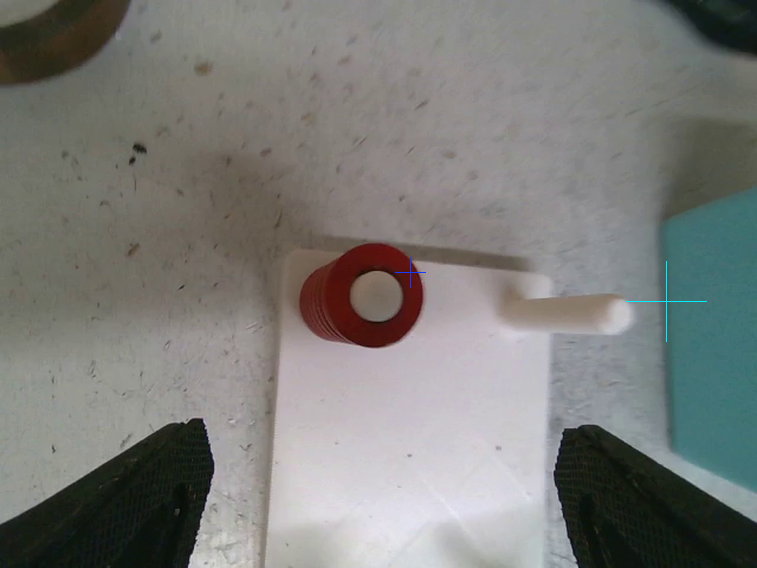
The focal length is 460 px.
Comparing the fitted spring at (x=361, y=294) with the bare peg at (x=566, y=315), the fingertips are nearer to the fitted spring.
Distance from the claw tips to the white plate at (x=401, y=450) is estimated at 9 centimeters.
